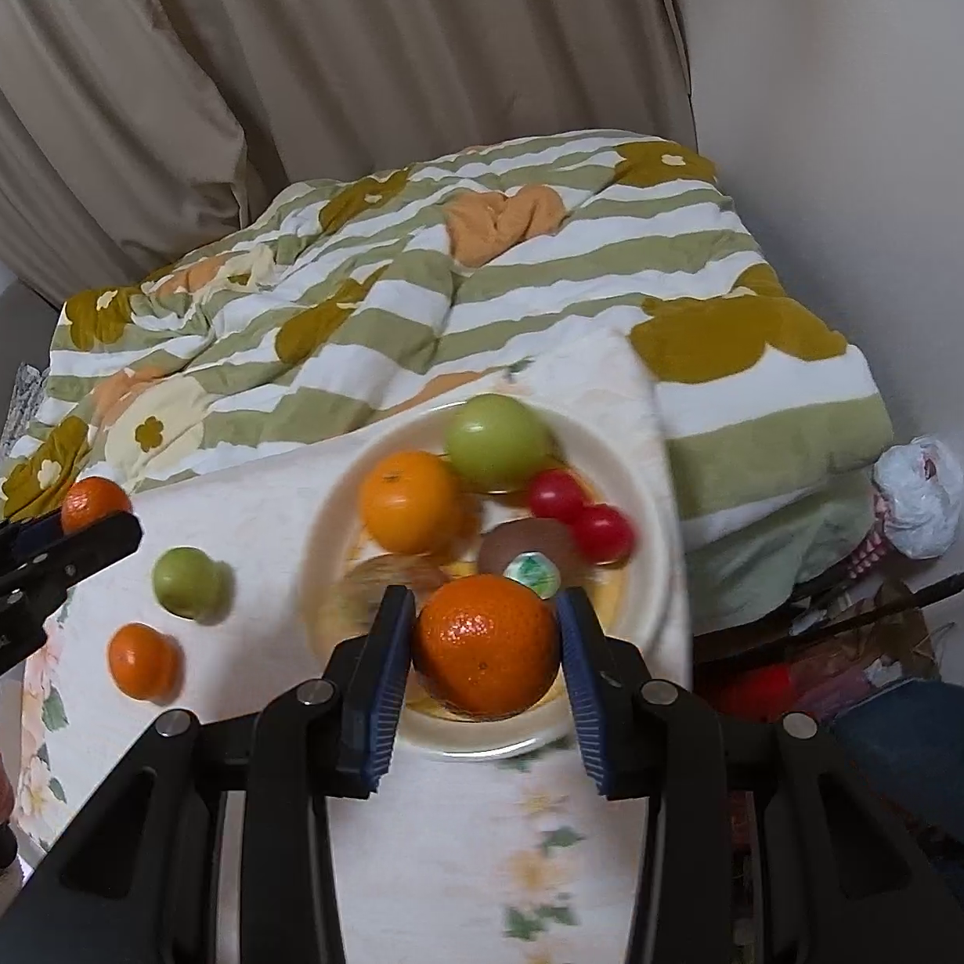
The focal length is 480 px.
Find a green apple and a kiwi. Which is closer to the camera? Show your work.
Green apple: at (498, 441), depth ≈ 23.9 cm
Kiwi: at (525, 546), depth ≈ 21.4 cm
Depths: 21.4 < 23.9
Closer: kiwi
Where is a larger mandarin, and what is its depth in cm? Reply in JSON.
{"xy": [485, 644], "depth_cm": 10.2}
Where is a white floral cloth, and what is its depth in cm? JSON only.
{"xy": [246, 542], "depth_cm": 32.4}
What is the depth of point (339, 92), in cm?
89.7
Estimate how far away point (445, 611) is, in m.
0.106
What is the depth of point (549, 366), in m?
0.321
